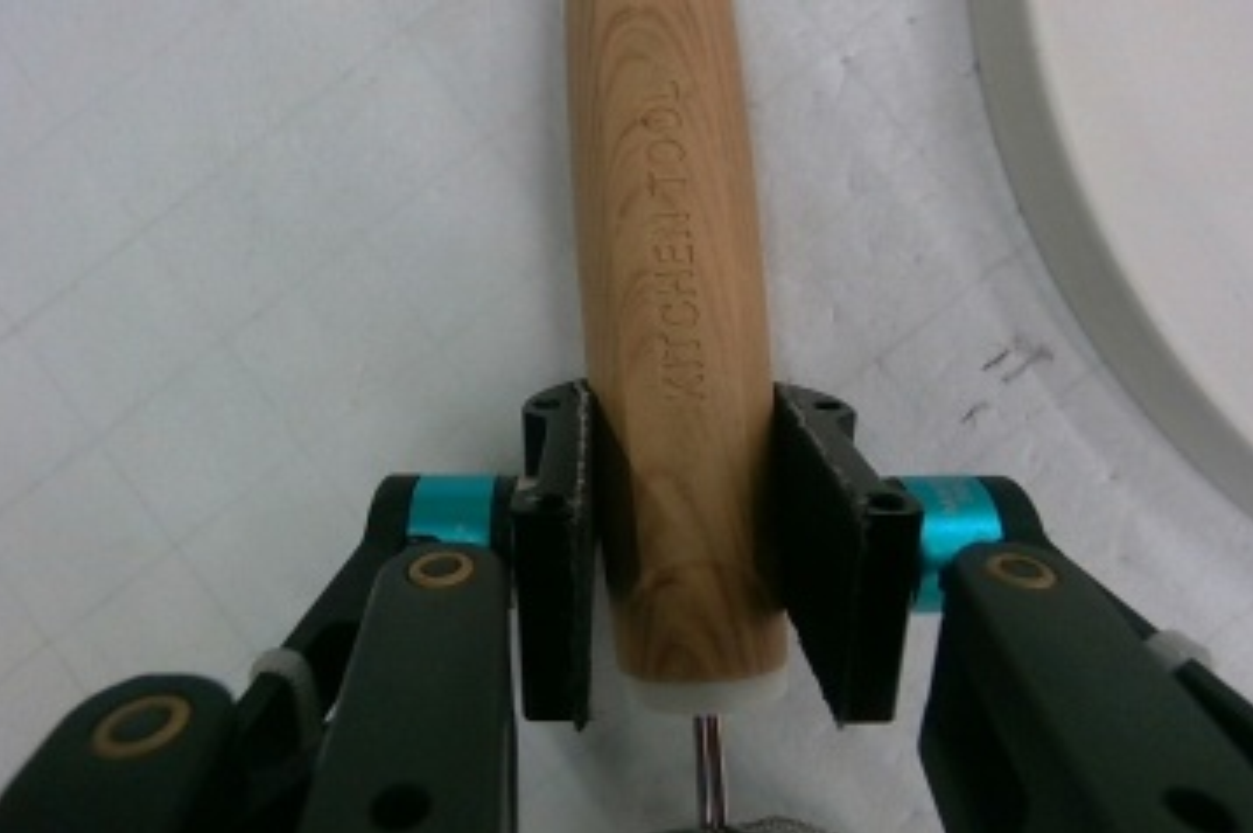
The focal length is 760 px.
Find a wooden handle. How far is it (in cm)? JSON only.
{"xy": [659, 145], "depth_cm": 9.9}
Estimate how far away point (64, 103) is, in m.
0.112
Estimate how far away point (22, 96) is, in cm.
11.2
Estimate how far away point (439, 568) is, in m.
0.068
